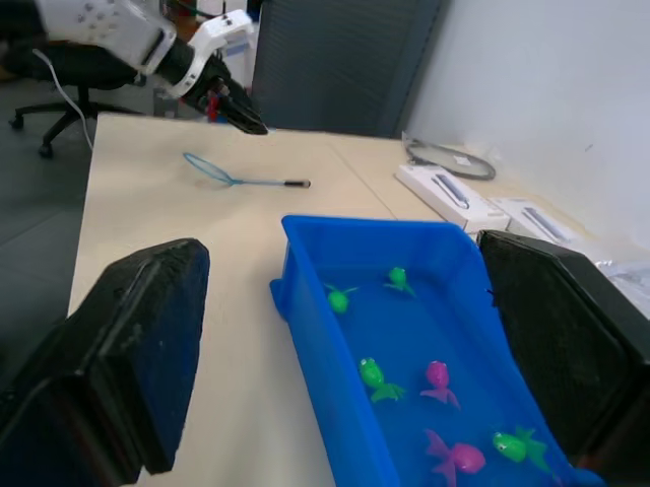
<question>Can you see whether point column 539, row 193 or point column 297, row 376 is farther from the camera? Answer in a sentence.</question>
<answer>Point column 539, row 193 lies farther out.</answer>
<question>Estimate depth: point column 141, row 41. Answer in a sentence.</question>
<answer>Point column 141, row 41 sits about 39.0 cm away.</answer>
<question>Distance of point column 353, row 438 from the lens? Answer in a sentence.</question>
<answer>It's roughly 21.5 cm from the lens.</answer>
<question>I'm trying to figure out if point column 508, row 214 or point column 451, row 423 is closer to the camera. Which? Tell me briefly.</question>
<answer>Point column 451, row 423.</answer>
<question>Looking at this photo, what's the depth of point column 474, row 439? Answer in a sentence.</question>
<answer>Point column 474, row 439 sits about 27.4 cm away.</answer>
<question>Could you tell me how far apart point column 508, row 214 and point column 539, row 193 really are? Tell me briefly.</question>
<answer>About 23.3 cm.</answer>
<question>What distance is there between point column 141, row 41 and point column 451, row 423? Tell me briefly.</question>
<answer>Roughly 44.1 cm.</answer>
